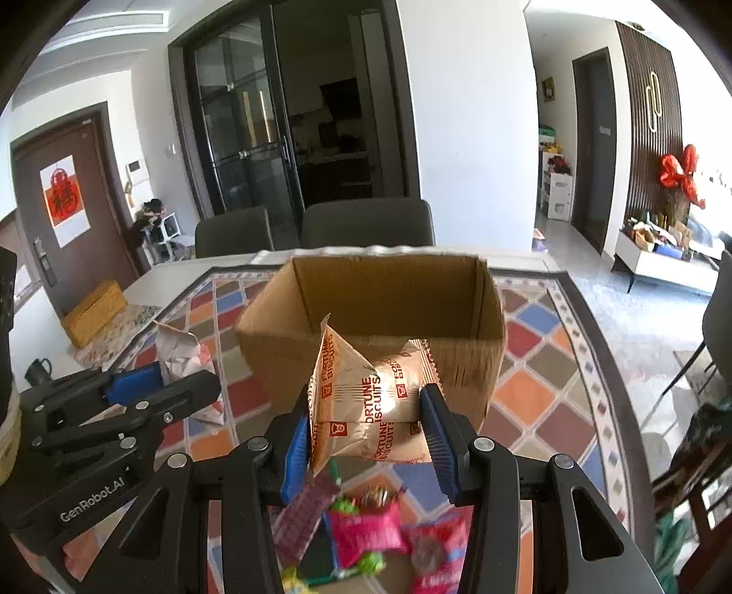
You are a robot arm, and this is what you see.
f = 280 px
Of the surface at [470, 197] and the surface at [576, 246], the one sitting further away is the surface at [576, 246].
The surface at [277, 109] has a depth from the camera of 4.0 ft.
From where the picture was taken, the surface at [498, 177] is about 3.7 ft away.
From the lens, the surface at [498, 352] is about 0.6 ft away.
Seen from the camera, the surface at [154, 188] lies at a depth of 5.3 ft.
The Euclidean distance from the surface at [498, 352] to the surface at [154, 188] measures 8.3 ft.
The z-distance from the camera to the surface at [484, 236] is 4.4 ft.
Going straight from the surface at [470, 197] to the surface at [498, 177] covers 0.6 ft.
